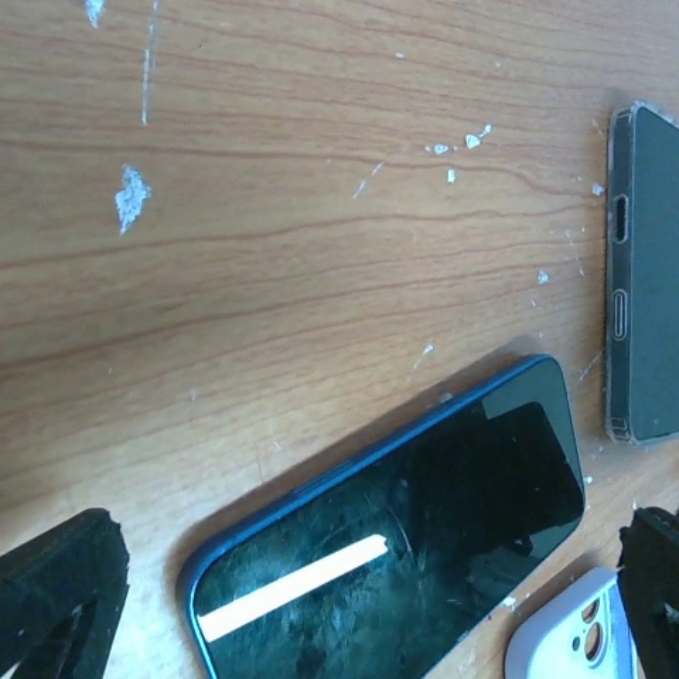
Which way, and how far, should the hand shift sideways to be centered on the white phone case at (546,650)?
Right 6.8 cm.

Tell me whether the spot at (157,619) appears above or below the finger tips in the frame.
Below.

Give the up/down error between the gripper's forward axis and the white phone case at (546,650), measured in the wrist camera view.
Down 12.5 cm.

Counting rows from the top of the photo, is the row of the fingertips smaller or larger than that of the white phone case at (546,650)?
Smaller.

